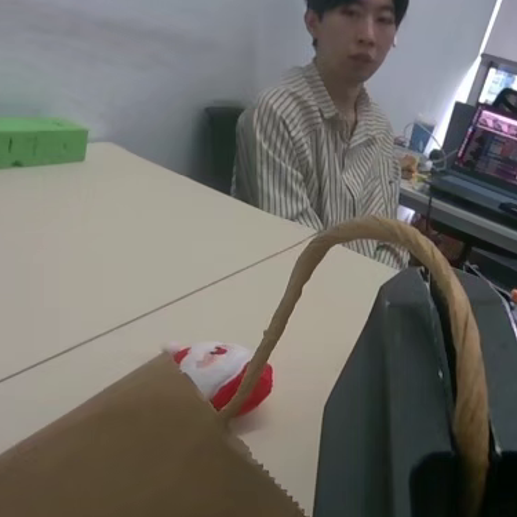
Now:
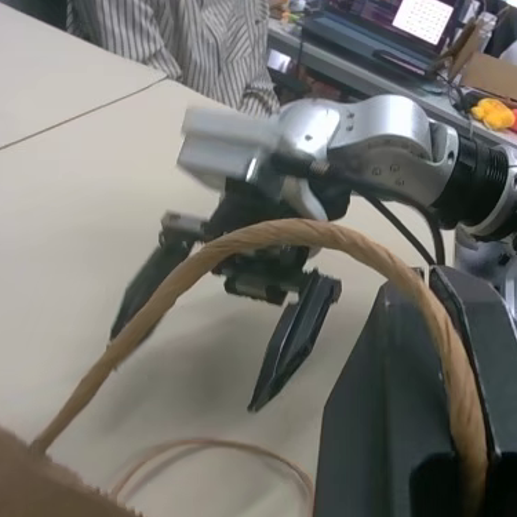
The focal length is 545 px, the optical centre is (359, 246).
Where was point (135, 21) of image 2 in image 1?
[287, 185]
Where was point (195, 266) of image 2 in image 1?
moved
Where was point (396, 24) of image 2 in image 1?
out of view
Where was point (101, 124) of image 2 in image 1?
[259, 275]
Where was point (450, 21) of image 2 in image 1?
out of view
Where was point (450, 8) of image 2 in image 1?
out of view
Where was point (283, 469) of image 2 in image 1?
out of view
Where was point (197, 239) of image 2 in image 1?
hidden
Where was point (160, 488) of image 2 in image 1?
out of view
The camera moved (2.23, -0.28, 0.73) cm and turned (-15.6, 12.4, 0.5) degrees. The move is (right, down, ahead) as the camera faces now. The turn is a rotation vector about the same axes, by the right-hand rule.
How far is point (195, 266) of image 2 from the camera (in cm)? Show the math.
Same point in image 1: it moved, so can't triangulate
Depth ≈ 11.4 cm
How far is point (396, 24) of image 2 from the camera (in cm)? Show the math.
Same point in image 1: out of view, so can't triangulate
Depth ≈ 142.7 cm
